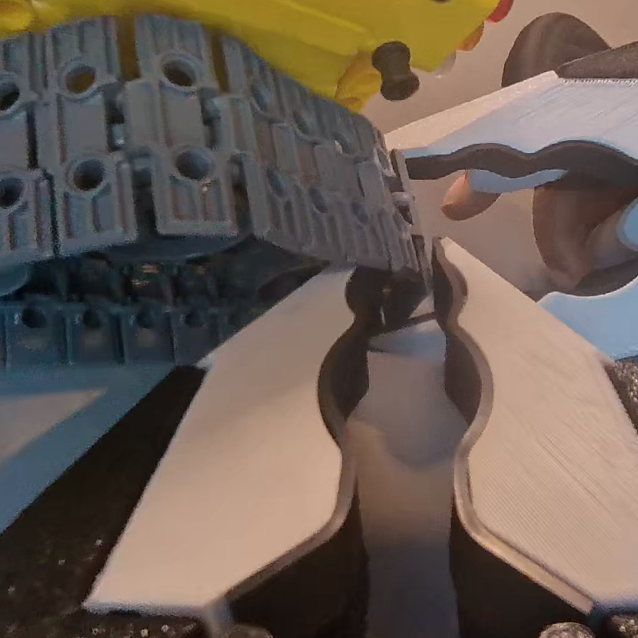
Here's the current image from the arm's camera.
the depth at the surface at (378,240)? Around 0.123 m
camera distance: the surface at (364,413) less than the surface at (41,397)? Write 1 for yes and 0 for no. 0
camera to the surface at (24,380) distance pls Around 0.151 m
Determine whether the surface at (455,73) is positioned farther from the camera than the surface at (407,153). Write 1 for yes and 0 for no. 1
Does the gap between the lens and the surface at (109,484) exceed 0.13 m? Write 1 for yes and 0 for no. 0
